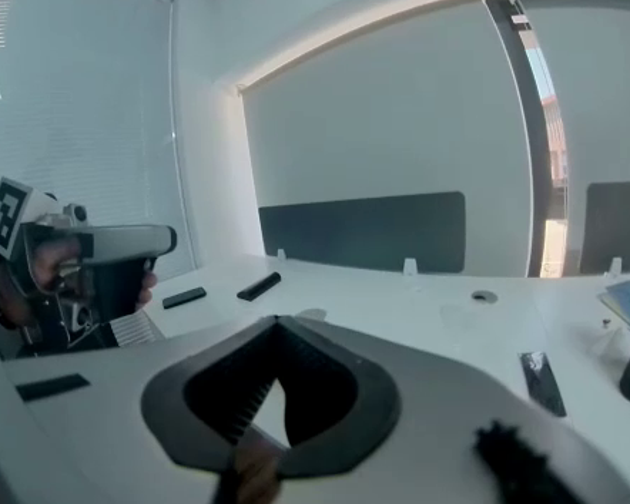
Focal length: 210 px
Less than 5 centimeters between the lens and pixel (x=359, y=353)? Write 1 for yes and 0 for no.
0
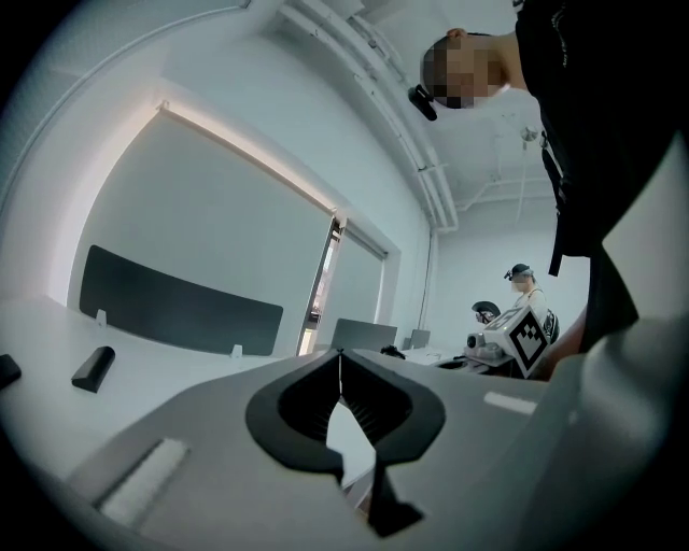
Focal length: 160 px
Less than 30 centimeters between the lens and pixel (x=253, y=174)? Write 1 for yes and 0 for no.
0
